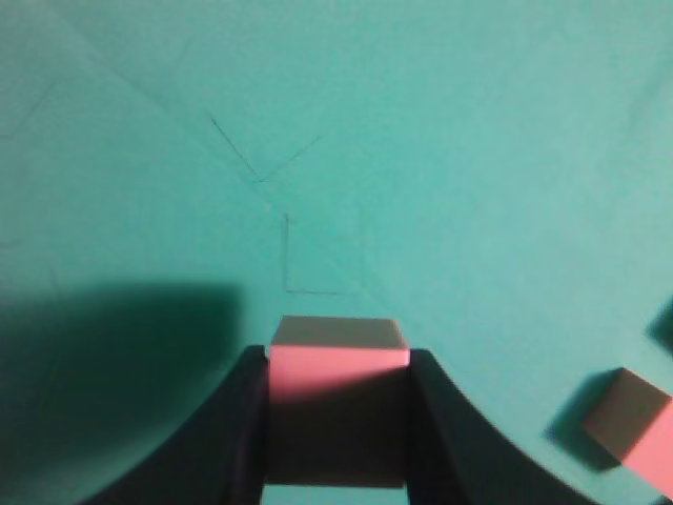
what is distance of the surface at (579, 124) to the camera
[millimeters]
about 211 millimeters
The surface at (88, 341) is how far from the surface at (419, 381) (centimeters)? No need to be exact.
about 15 centimeters
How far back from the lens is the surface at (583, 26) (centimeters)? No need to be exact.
about 21 centimeters
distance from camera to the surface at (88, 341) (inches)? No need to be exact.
about 8 inches
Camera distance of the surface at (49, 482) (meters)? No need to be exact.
about 0.21 meters
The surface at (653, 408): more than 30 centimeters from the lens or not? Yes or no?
no
